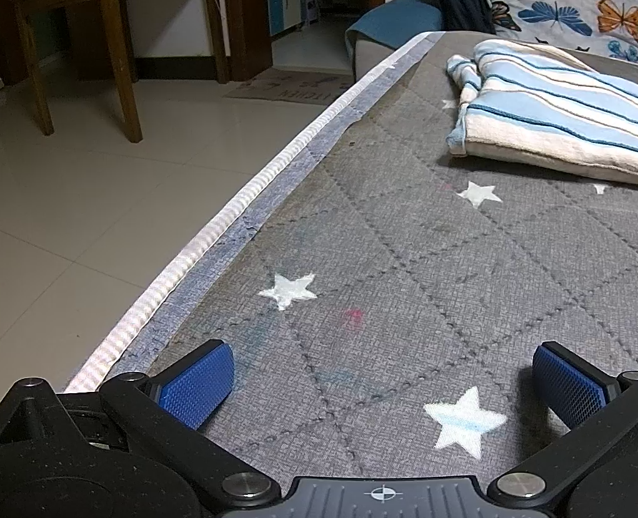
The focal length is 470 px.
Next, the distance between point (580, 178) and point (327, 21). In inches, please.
133.9 inches.

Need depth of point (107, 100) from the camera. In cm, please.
242.4 centimetres.

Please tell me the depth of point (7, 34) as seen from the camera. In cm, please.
277.1 centimetres.

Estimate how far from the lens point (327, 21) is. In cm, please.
318.2 centimetres.

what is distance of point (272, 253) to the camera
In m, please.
0.215 metres.

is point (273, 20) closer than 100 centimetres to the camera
No.

